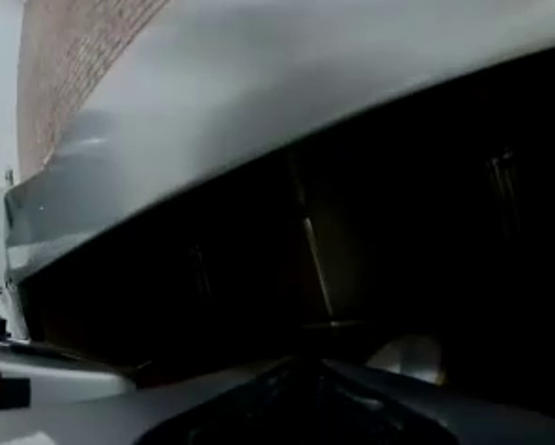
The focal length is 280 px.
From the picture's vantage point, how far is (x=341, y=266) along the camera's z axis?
532mm

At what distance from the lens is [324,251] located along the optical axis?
549mm

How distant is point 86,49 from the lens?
127.4 cm

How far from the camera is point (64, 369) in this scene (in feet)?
0.392

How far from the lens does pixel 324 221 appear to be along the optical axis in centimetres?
54.3
